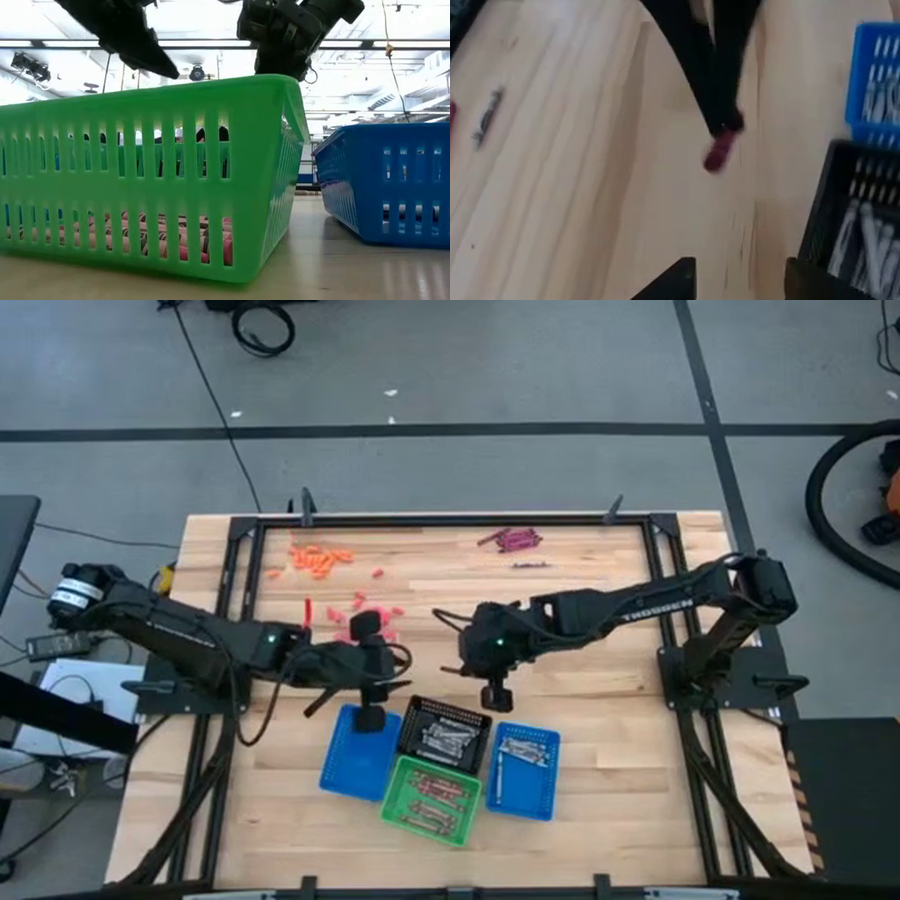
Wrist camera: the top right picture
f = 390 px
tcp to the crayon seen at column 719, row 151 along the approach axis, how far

Something like 6.5 centimetres.

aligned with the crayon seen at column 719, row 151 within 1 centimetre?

Nope.

